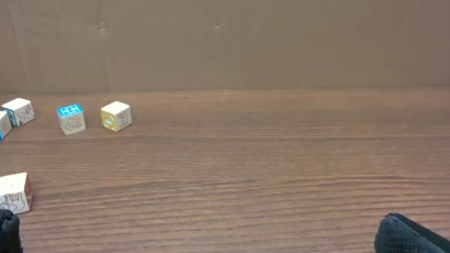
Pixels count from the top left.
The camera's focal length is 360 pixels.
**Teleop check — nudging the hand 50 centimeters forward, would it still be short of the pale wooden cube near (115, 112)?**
nope

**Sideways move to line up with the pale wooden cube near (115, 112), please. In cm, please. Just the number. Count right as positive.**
-13.0

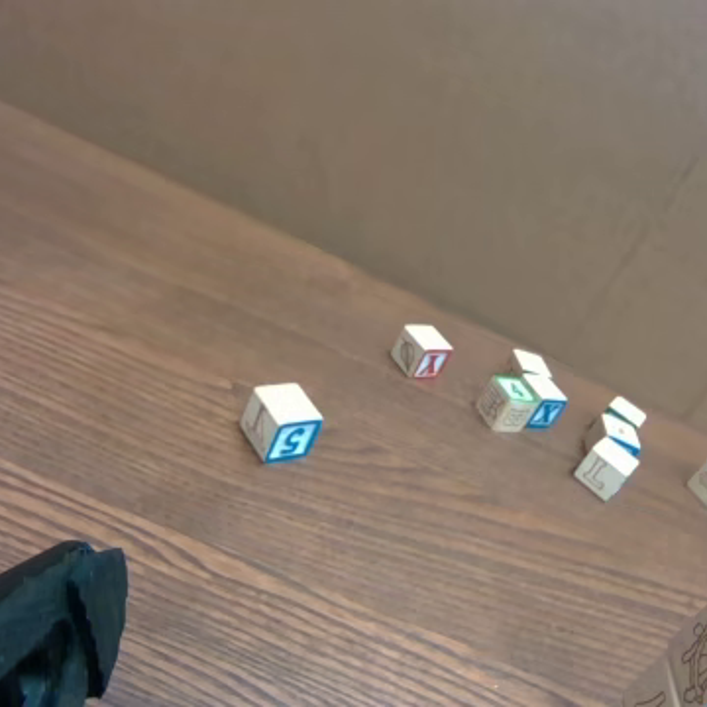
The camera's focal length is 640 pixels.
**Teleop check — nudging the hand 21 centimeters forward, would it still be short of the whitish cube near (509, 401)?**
yep

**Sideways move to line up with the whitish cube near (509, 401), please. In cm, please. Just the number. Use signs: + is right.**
+6.6

